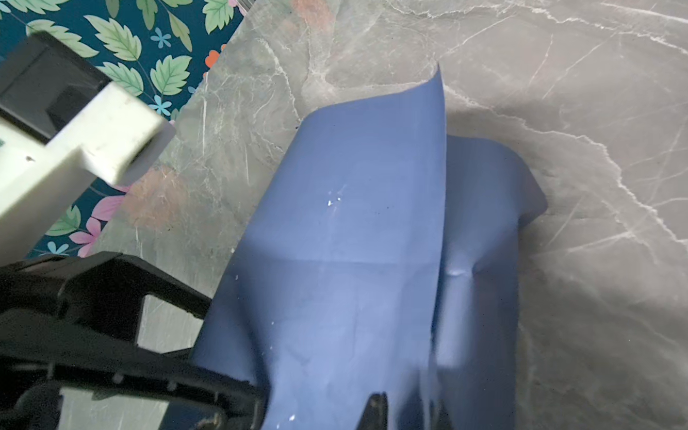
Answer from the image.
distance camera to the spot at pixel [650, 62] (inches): 6.8
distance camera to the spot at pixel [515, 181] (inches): 5.1
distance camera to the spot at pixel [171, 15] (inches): 24.8
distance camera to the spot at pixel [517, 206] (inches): 4.8
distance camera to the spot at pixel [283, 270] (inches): 6.0
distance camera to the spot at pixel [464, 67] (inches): 10.3
